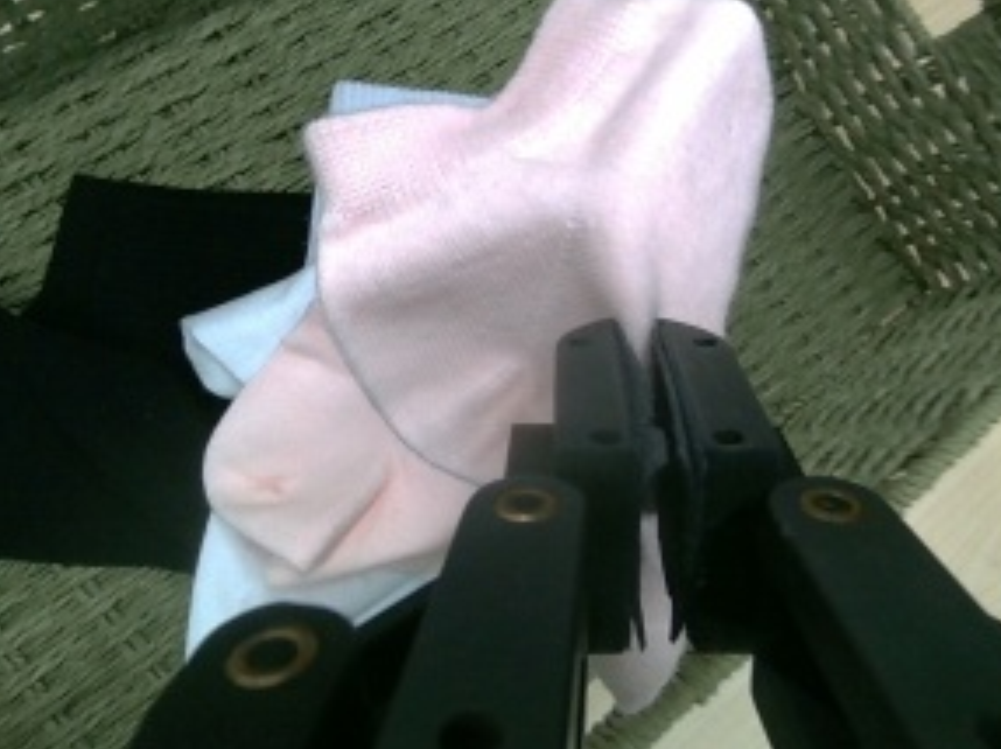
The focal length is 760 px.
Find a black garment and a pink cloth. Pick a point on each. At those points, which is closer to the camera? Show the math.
Black garment: at (15, 442), depth ≈ 21.7 cm
Pink cloth: at (533, 215), depth ≈ 11.5 cm
Compare the depths: 11.5 < 21.7
Closer: pink cloth
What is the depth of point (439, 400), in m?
0.145
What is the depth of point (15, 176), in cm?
24.2
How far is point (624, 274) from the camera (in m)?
0.115
